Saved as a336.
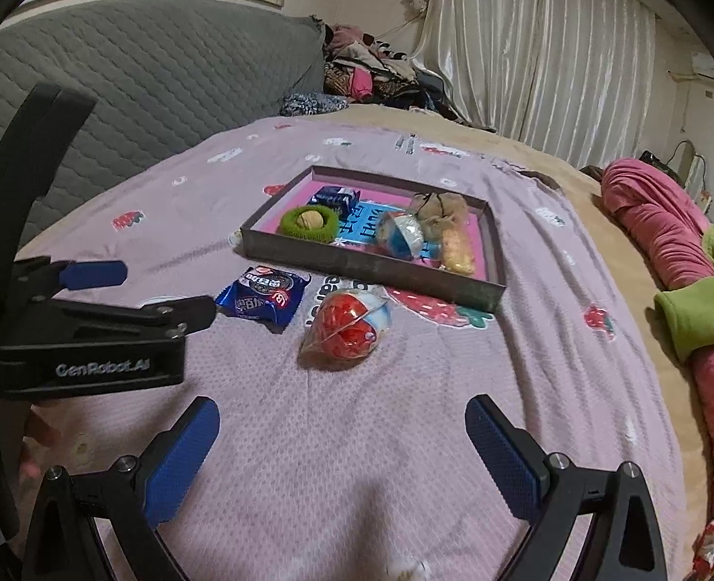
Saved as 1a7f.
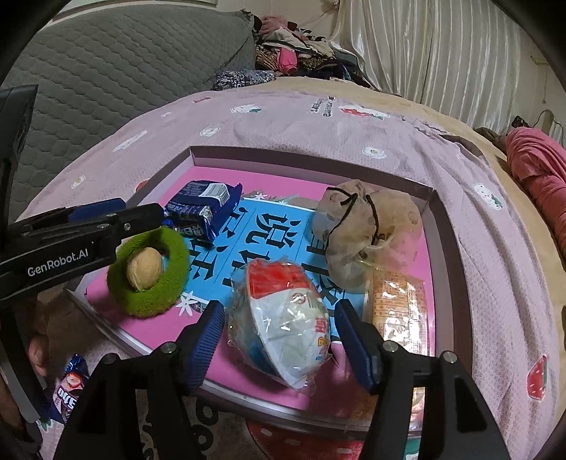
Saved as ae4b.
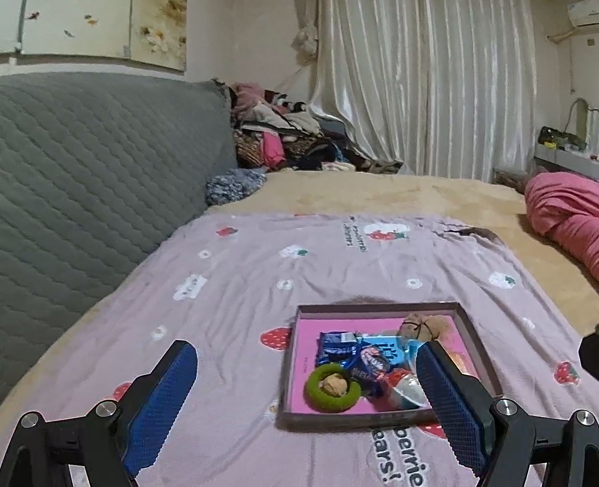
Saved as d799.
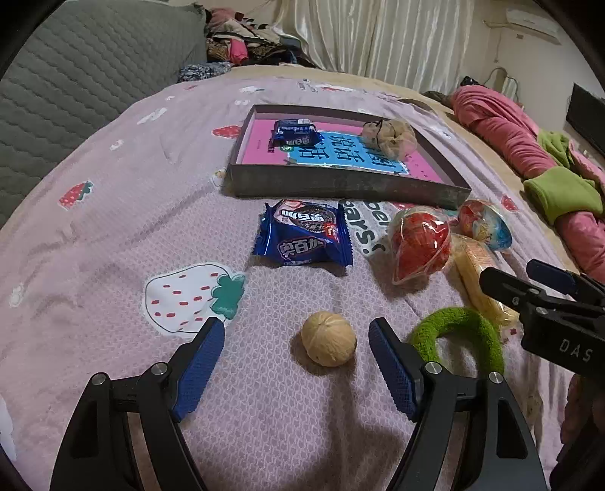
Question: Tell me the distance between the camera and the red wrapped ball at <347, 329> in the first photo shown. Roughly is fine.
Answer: 205 millimeters

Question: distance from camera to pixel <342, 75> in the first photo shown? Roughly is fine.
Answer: 1486 millimeters

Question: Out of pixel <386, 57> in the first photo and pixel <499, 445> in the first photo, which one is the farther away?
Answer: pixel <386, 57> in the first photo

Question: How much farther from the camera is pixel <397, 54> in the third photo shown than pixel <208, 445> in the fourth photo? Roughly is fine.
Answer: 2135 millimeters

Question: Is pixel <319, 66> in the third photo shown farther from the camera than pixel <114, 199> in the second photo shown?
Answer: yes

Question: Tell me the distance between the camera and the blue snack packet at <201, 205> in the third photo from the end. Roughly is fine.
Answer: 171 millimeters

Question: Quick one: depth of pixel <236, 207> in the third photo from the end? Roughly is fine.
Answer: 206 millimeters

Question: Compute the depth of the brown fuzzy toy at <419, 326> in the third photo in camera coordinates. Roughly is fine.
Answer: 444 millimeters

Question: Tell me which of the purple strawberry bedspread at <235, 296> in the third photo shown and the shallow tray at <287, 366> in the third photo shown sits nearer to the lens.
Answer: the shallow tray

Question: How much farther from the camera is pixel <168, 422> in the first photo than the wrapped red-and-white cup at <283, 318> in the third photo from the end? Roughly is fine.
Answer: 78 millimeters

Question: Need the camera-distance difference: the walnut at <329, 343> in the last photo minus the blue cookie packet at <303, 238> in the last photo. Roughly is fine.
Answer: -49 millimeters

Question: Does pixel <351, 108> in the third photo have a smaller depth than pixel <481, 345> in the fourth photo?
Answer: no

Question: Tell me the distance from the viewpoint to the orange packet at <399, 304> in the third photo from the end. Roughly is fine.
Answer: 109 millimeters

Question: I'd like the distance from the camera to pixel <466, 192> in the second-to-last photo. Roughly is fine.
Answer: 1325 millimeters

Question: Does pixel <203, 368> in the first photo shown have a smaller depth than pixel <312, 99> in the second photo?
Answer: yes

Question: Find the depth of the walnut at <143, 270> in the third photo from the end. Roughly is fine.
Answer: 135 millimeters

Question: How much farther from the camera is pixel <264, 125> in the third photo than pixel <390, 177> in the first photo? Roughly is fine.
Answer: 1390 millimeters

